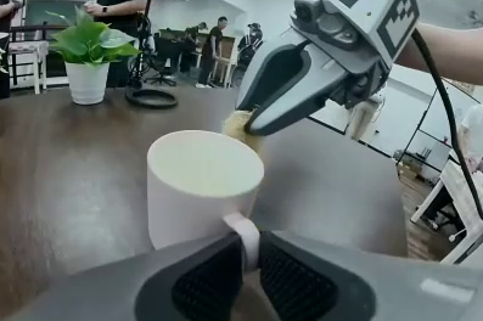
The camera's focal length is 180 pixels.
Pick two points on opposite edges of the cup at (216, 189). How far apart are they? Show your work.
Actual size ≈ 6.5 cm
Endpoints: (147, 189), (258, 189)
Size in the image = 258 - 147 = 111 px
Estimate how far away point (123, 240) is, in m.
0.136
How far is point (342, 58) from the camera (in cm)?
13.0
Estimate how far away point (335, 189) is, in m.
0.306
